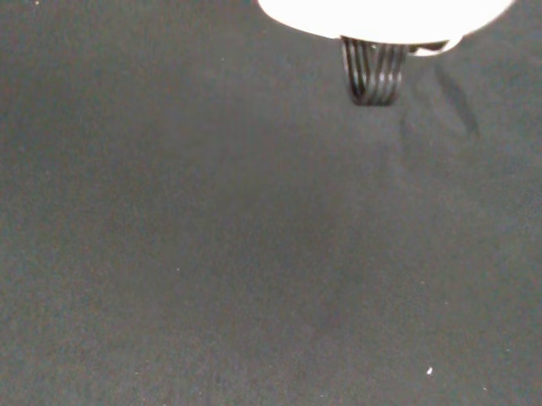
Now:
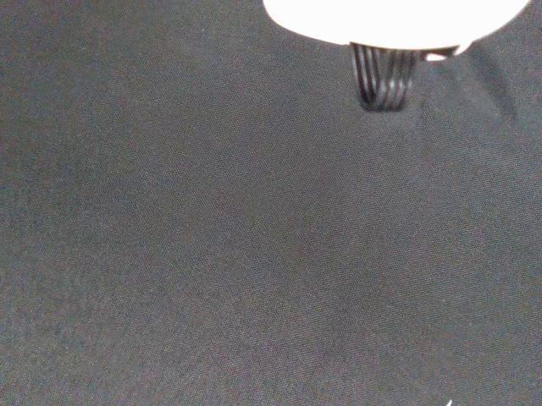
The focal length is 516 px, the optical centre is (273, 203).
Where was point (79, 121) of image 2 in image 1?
[121, 131]
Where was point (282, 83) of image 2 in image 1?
[287, 103]
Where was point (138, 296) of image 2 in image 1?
[167, 275]
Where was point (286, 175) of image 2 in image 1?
[291, 177]
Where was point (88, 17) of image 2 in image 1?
[130, 49]
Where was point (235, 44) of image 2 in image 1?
[248, 71]
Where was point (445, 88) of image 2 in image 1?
[420, 108]
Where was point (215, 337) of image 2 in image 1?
[231, 310]
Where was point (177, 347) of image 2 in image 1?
[199, 318]
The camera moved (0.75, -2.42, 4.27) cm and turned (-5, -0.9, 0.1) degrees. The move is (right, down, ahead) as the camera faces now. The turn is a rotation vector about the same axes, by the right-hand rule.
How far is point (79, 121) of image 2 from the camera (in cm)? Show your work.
Same point in image 1: (121, 131)
Lens distortion: small
Corrected for the turn = (121, 131) rotated by (5, 0.9, -0.1) degrees = (127, 85)
Disparity in x = 127 - 79 = 48 px
Pixels from centre = 127 - 273 = -146 px
Depth = (focal length * move right - pixels from centre * move ahead) / disparity = (516 * 0.75 - (-146) * 4.27) / 48 = (387 - (-623.42)) / 48 = 1010.42 / 48 = 21.1 cm
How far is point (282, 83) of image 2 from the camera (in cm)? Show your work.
Same point in image 1: (287, 103)
Lens distortion: small
Corrected for the turn = (287, 103) rotated by (5, 0.9, -0.1) degrees = (295, 55)
Disparity in y = 55 - 83 = -28 px
Pixels from centre = 55 - 203 = -148 px
Depth = (focal length * move down - pixels from centre * move ahead) / disparity = (516 * (-2.42) - (-148) * 4.27) / (-28) = (-1248.72 - (-631.96)) / (-28) = -616.76 / (-28) = 22.0 cm
